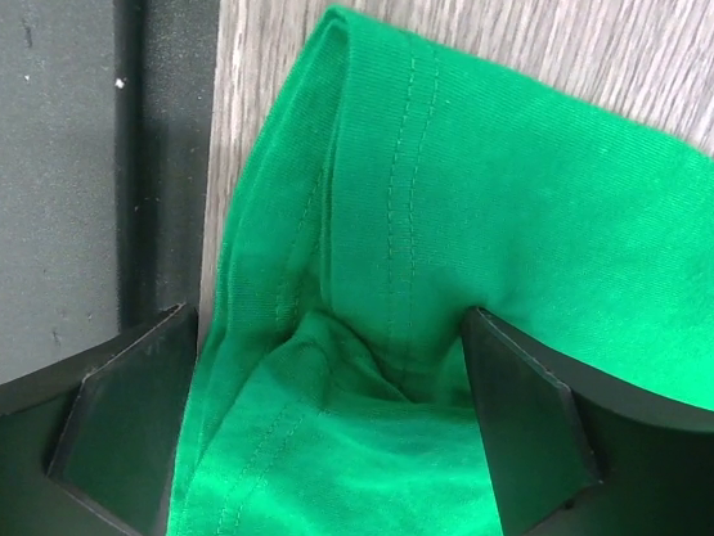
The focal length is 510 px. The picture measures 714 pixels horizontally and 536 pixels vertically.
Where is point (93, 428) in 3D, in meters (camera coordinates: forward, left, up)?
(0.081, 0.044, -0.027)

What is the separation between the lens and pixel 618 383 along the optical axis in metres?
0.092

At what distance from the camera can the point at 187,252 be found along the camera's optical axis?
5.20 inches

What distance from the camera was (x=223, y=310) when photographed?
133mm

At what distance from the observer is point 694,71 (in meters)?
0.130

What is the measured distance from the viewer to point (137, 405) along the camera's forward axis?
9.9 cm

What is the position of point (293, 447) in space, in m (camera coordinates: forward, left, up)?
(0.149, 0.019, -0.053)

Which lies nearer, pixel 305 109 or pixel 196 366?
pixel 305 109

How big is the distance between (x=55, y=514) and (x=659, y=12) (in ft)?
0.525

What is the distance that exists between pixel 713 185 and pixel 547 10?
0.068 meters

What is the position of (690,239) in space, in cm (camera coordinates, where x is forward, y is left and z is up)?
(14.3, -9.3, 0.8)

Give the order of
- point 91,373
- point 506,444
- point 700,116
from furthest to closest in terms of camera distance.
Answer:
point 700,116 > point 506,444 > point 91,373

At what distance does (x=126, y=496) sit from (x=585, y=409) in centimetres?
8.4

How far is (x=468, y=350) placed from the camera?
0.139 meters

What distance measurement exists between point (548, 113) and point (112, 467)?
0.403ft

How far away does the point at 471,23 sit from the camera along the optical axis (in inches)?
4.58

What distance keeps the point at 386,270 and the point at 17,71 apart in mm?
96

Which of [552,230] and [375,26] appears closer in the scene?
[375,26]

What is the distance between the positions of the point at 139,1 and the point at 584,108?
0.107 m

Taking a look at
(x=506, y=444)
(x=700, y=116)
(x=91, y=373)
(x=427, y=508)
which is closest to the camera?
(x=91, y=373)

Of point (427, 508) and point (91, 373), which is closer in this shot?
point (91, 373)

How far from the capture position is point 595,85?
0.127 meters

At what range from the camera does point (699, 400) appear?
170 mm
